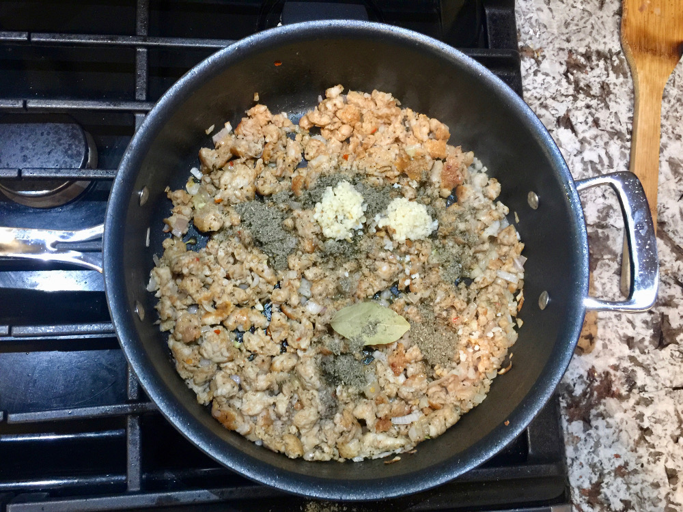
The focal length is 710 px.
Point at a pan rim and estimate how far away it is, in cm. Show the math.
Pixel: (182, 413)
Edge pixels: (212, 54), (431, 485)
Span in the image = sqrt((431 - 212)^2 + (485 - 54)^2) = 483 px
Actual span ≈ 31.0 cm
Distance = focal length * actual span / span in the image = 710 * 31.0 / 483 = 45.6 cm
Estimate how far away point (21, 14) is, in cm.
55.2
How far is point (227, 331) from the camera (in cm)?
52.3
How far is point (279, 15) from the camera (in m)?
0.553
